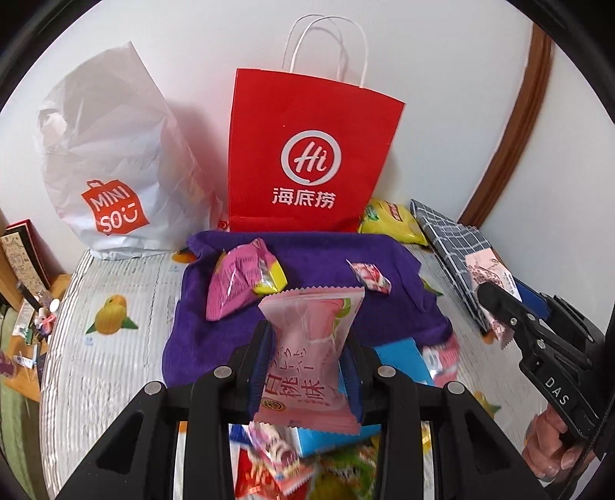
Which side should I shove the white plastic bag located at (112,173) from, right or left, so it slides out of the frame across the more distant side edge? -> Left
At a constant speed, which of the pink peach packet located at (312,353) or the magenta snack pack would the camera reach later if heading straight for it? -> The magenta snack pack
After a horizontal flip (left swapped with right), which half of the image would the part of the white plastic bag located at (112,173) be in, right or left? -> Right
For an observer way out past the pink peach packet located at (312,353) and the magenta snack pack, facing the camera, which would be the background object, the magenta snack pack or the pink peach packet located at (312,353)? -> The pink peach packet
